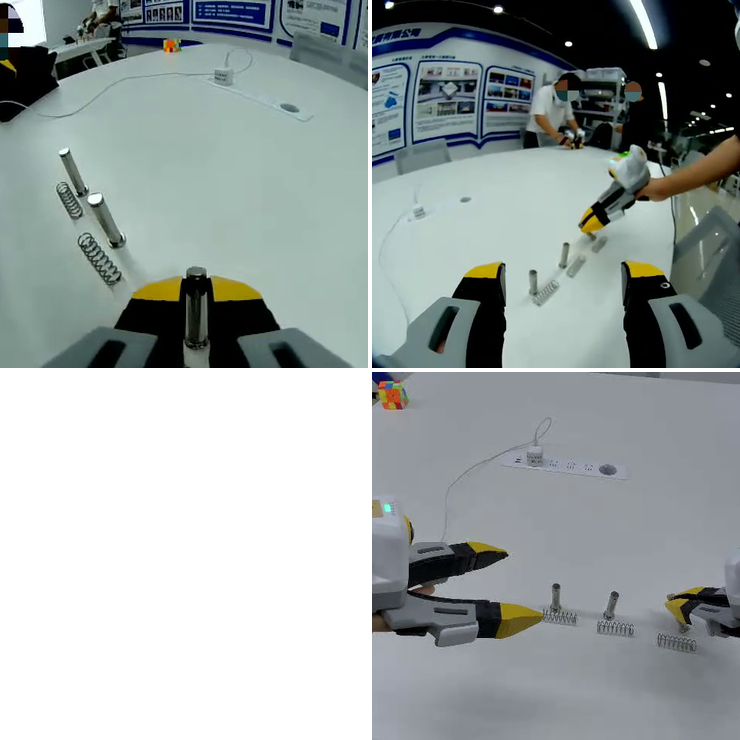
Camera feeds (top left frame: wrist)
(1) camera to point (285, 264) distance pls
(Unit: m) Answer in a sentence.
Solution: In this image, the depth of point (285, 264) is roughly 0.158 m.
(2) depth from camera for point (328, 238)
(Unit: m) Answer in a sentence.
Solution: In camera coordinates, point (328, 238) has a depth of 0.170 m.
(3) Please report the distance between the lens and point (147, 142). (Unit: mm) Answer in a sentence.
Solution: From the viewpoint of this photo, point (147, 142) is 292 mm away.
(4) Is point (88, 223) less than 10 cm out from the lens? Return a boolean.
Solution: false
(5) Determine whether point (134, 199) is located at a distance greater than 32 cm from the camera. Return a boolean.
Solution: false
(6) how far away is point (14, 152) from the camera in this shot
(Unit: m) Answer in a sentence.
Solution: The distance from the camera to point (14, 152) is 0.302 m.
